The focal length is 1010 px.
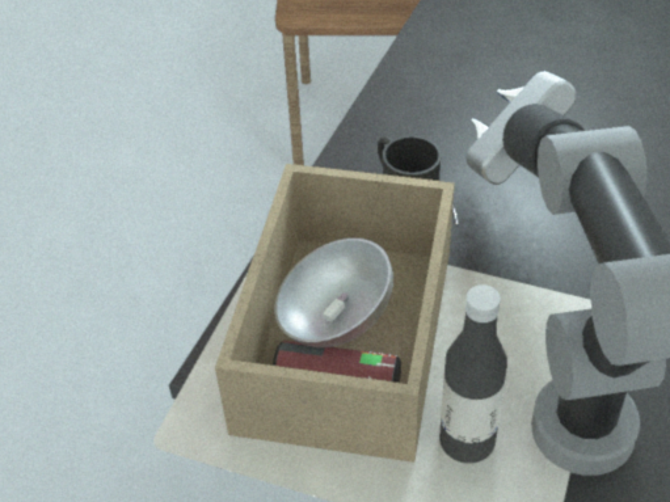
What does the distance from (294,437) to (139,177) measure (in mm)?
1637

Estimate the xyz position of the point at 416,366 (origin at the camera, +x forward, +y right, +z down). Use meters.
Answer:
(0.985, 0.080, 0.113)

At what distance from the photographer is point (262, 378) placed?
0.990 m

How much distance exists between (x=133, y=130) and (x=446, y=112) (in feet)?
4.788

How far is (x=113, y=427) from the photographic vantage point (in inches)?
81.77

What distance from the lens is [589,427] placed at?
1005 mm

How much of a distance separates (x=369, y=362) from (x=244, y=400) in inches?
5.45

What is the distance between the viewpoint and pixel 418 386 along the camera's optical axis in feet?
3.180

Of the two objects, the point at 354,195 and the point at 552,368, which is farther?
the point at 354,195

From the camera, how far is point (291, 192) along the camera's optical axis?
46.76 inches

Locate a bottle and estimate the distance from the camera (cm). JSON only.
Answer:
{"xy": [473, 382], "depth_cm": 94.3}

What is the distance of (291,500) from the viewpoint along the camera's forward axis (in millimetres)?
1950

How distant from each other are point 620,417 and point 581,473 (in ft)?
0.235

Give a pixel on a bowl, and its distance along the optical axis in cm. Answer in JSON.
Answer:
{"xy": [327, 283], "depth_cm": 115.9}

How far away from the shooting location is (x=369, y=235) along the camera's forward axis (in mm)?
1236

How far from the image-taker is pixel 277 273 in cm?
116.5

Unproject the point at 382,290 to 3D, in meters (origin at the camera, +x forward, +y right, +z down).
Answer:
(1.114, 0.052, 0.043)
